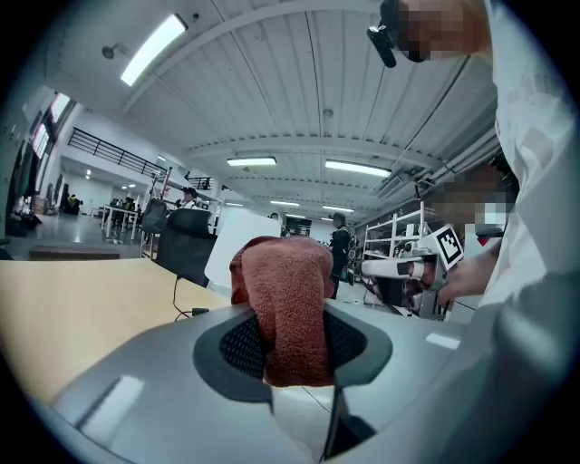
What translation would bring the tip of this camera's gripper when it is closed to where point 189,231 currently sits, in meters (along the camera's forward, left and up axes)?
(0.631, 0.630, 0.059)

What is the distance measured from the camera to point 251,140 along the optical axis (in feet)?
8.104

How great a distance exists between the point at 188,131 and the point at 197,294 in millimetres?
3598

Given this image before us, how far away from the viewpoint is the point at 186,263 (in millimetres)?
694

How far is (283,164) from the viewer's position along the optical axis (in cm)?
344.2

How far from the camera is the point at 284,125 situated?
6.647 ft

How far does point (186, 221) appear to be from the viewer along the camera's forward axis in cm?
73.5

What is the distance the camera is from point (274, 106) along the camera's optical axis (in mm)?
1635

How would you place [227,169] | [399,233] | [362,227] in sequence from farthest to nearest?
1. [362,227]
2. [227,169]
3. [399,233]

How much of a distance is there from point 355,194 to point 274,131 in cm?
309.9

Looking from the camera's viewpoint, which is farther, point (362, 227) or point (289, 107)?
point (362, 227)

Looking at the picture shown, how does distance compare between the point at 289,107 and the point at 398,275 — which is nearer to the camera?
the point at 398,275

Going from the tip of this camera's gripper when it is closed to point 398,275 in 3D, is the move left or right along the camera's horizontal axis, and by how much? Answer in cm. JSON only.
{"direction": "right", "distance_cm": 15.6}

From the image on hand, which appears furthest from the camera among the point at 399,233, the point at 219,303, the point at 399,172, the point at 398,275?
the point at 399,233

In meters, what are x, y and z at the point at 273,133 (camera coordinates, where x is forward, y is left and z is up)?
(2.271, 0.318, 1.890)

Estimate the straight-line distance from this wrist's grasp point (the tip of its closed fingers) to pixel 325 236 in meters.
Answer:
5.420

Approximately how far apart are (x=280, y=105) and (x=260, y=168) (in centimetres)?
233.2

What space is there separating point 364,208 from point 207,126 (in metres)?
5.442

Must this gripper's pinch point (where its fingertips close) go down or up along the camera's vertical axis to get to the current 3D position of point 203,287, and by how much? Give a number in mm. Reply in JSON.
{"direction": "down", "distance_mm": 231}

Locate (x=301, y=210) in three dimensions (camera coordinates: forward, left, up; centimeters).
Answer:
(541.4, -45.8, 87.2)

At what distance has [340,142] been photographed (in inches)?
81.49

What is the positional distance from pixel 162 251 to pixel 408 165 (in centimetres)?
392.5

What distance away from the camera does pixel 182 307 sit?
399 millimetres

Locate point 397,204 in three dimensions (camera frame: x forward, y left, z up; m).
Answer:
(3.702, -3.464, 0.907)

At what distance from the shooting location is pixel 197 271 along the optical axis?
686 mm

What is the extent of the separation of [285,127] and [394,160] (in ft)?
7.335

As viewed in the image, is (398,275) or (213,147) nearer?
(398,275)
